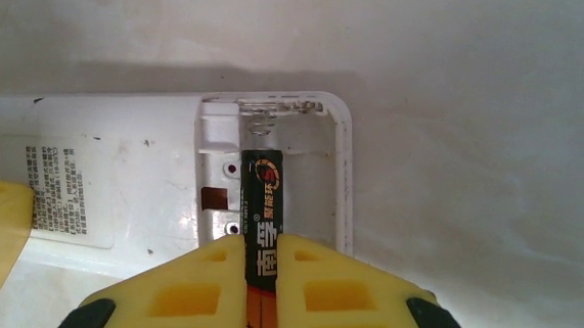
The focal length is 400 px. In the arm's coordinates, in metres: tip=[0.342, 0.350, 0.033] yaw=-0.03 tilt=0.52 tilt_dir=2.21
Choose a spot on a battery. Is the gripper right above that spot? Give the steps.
Battery: pixel (262, 167)
Spot straight below the gripper: (283, 228)
Gap right in the picture ≈ -0.002 m
Gap up in the picture ≈ 0.020 m
Picture right, in the arm's axes = (cos(yaw), sin(yaw)) = (cos(-0.03), sin(-0.03)) = (1.000, -0.030)
Picture up, in the arm's axes = (-sin(yaw), cos(yaw)) = (0.030, 1.000)
Move = gap right × picture right + gap up × picture up = -0.002 × (1.000, -0.030) + 0.020 × (0.030, 1.000) = (-0.001, 0.020) m
Target = tip + move = (0.342, 0.350) + (-0.001, 0.020) = (0.341, 0.370) m
Length of the move = √((-0.001)² + 0.020²) = 0.02002 m
Lined up (within 0.02 m)? 0.02002 ≥ 0.02, so no
